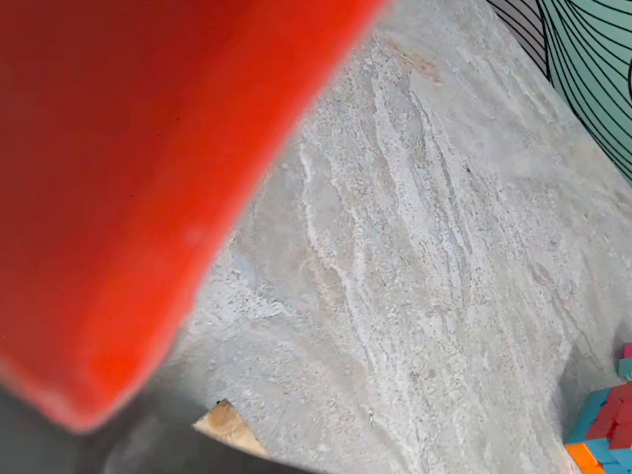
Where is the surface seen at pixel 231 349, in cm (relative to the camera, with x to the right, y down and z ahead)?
(-3.9, 5.3, 26.0)

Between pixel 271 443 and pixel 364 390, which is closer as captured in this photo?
pixel 271 443

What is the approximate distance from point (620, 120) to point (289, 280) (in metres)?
0.436

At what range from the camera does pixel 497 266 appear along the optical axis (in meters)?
0.344

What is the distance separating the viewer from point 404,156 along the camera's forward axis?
0.349 metres

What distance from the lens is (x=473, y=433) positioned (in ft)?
0.937

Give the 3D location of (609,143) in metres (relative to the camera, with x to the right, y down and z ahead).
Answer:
(0.340, -0.102, 0.512)

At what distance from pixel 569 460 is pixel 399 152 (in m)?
0.234

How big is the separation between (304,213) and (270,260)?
0.119 feet

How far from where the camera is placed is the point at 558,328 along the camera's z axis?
0.342 m

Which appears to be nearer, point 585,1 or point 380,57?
point 380,57

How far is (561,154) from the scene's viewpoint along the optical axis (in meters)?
0.426

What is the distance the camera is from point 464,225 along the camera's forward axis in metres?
0.346

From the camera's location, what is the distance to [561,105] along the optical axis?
45.7 centimetres

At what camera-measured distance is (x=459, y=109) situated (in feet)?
1.284

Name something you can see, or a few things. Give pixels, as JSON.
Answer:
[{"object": "orange shaft", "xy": [129, 107]}]

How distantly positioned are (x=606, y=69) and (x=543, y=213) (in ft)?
0.715
